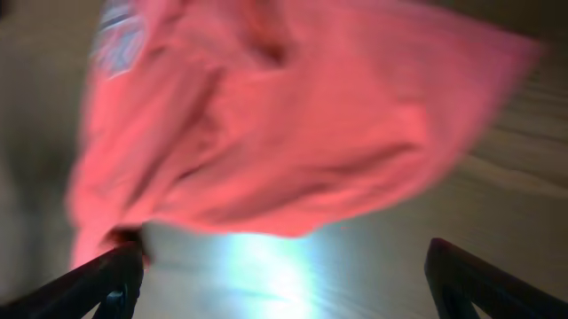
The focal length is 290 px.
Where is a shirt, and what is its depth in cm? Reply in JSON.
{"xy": [284, 114], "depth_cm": 28.3}
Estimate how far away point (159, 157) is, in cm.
31.5
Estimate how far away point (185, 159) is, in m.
0.31
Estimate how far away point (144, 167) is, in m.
0.32
